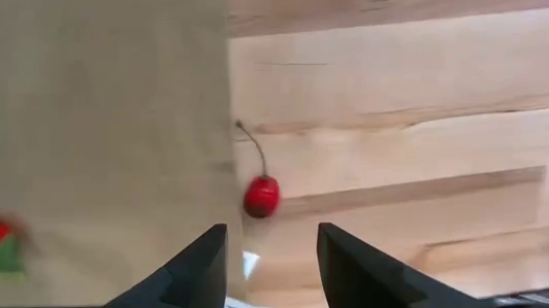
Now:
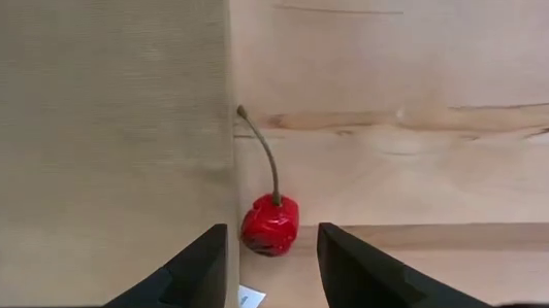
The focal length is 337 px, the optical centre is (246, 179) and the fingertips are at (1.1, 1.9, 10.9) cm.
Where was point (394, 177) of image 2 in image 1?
[333, 160]
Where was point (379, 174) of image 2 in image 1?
[324, 158]
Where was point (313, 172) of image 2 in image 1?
[286, 159]
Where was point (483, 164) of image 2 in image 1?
[382, 147]
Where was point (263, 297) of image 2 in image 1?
[259, 258]
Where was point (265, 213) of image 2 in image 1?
[258, 189]
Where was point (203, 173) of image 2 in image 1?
[214, 167]
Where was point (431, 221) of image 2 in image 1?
[359, 187]
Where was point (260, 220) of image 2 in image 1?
[255, 194]
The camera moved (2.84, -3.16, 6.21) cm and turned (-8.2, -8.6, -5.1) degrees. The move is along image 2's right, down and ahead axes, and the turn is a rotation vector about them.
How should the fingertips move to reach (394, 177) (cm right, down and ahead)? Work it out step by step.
Match in image 1: (333, 160)
Lens distortion: small
Corrected for the turn = (333, 160) rotated by (8.2, 8.6, 5.1) degrees = (395, 119)
Parallax in y = 119 - 177 = -58 px
Pixels from centre = 119 - 179 = -60 px
Depth = (focal length × move down - pixels from centre × move ahead) / parallax = (337 × (-3.16) - (-60) × 6.21) / (-58) = (-1064.92 - (-372.6)) / (-58) = -692.32 / (-58) = 11.9 cm
Right of the camera = (x - centre x) × depth / focal length = (394 - 246) × 11.9 / 337 = 5.2 cm
Down from the camera = (y - centre y) × depth / focal length = (177 - 179) × 11.9 / 337 = -0.1 cm
From the fingertips = (right, down, depth) - fingertips = (5.2, -0.1, 11.9) - (1.1, 1.9, 10.9) = (4.1, -2.0, 1.0) cm
Between the fingers? no
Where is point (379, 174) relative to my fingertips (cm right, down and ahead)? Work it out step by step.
Match in image 1: (324, 158)
Lens distortion: small
Corrected for the turn = (324, 158) rotated by (8.2, 8.6, 5.1) degrees = (386, 116)
Parallax in y = 116 - 174 = -58 px
Pixels from centre = 116 - 179 = -63 px
Depth = (focal length × move down - pixels from centre × move ahead) / parallax = (337 × (-3.16) - (-63) × 6.21) / (-58) = (-1064.92 - (-391.23)) / (-58) = -673.69 / (-58) = 11.6 cm
Right of the camera = (x - centre x) × depth / focal length = (379 - 246) × 11.6 / 337 = 4.6 cm
Down from the camera = (y - centre y) × depth / focal length = (174 - 179) × 11.6 / 337 = -0.2 cm
From the fingertips = (right, down, depth) - fingertips = (4.6, -0.2, 11.6) - (1.1, 1.9, 10.9) = (3.5, -2.1, 0.7) cm
Between the fingers? maybe
